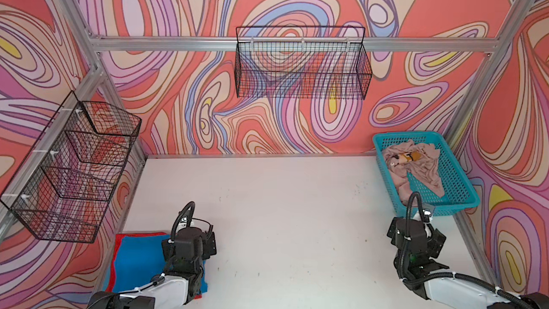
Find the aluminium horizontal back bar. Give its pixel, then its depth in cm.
(97, 41), 89.5 cm
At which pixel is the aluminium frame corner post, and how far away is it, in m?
(495, 66), 0.973 m
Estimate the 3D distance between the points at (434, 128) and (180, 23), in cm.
96.6
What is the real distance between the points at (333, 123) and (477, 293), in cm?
79.3
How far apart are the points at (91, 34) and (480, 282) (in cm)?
113.2
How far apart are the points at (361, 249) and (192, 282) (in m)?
0.543
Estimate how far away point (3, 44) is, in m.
0.646
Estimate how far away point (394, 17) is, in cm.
91.0
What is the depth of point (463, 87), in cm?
106.6
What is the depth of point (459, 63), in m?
1.004
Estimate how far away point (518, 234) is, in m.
0.870
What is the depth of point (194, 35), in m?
0.931
